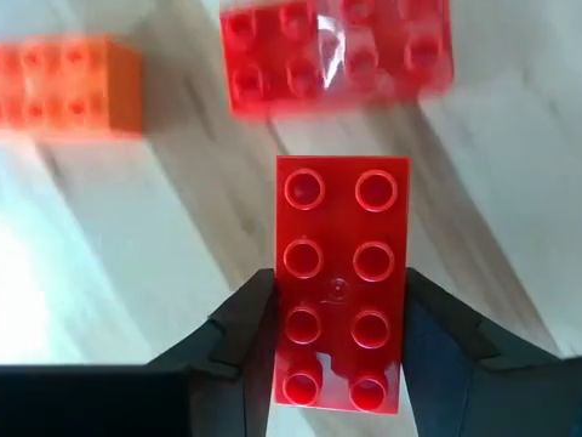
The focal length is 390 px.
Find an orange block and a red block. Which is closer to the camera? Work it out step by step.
Orange block: pixel (47, 89), depth ~ 12.9 cm
Red block: pixel (341, 202), depth ~ 9.0 cm
Compare the depths: 9.0 < 12.9
Closer to the camera: red block
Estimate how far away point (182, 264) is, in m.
0.150
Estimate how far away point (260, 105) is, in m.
0.116
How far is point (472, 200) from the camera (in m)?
0.126
